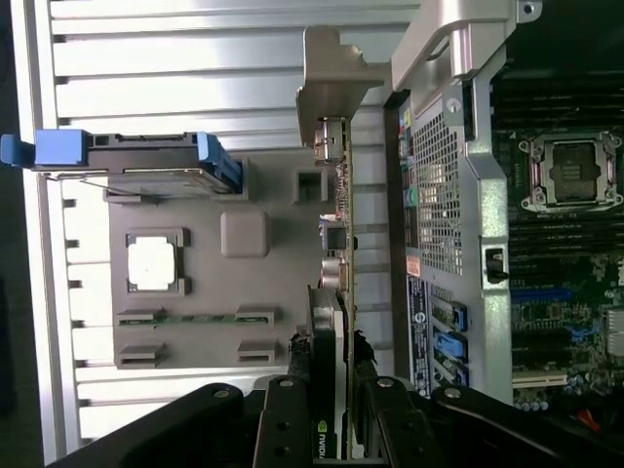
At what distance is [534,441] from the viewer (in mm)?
80

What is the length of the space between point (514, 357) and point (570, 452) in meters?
0.341

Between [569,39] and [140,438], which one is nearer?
[140,438]

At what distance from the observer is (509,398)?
220 mm

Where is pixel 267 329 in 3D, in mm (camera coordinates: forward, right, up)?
(380, -43, -90)

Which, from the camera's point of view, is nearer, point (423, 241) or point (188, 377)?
point (423, 241)

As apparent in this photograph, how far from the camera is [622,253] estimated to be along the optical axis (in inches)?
14.72

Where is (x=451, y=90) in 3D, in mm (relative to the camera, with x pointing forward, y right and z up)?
(230, 85, 89)

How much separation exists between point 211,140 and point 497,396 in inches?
8.76

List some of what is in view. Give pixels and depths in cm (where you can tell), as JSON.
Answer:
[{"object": "gpu", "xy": [338, 205]}, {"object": "holder", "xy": [283, 293], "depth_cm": 38.2}, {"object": "case", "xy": [452, 186], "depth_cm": 25.4}]

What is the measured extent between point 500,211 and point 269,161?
22.8cm

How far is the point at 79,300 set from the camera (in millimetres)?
379

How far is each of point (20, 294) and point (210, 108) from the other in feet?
3.973

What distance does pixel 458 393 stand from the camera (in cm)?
10.1

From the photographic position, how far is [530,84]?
36.5cm

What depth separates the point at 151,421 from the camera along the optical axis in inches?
3.37

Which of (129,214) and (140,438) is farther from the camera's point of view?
(129,214)

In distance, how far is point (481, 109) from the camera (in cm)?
23.0
